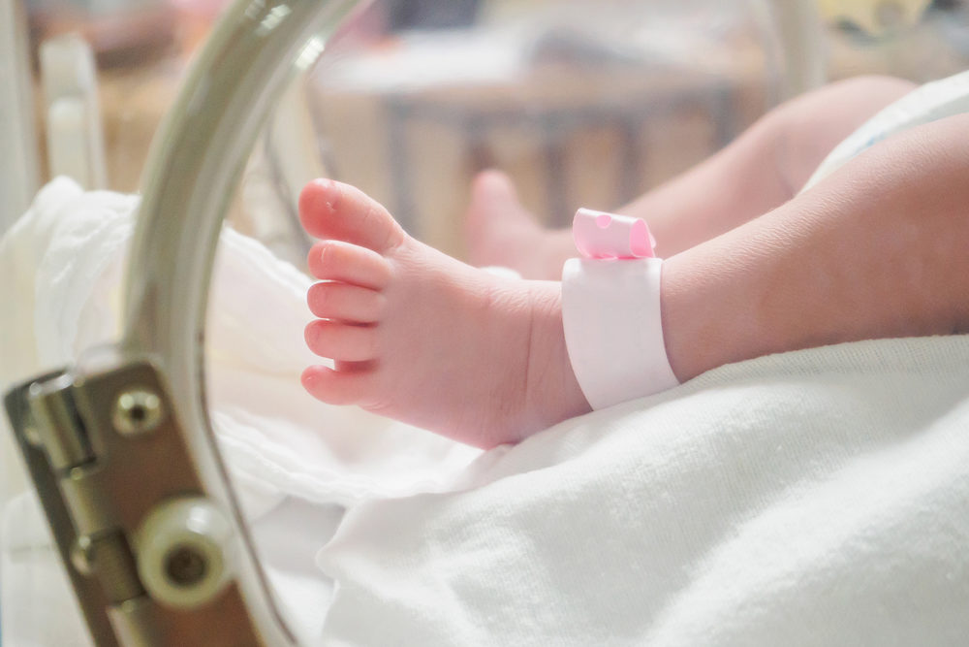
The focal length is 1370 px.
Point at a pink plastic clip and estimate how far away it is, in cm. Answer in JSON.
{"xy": [611, 236], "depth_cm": 25.5}
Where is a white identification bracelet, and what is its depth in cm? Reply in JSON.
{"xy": [614, 311], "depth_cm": 24.8}
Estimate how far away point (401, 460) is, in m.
0.271
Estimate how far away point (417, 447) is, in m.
0.276
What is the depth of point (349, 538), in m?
0.233
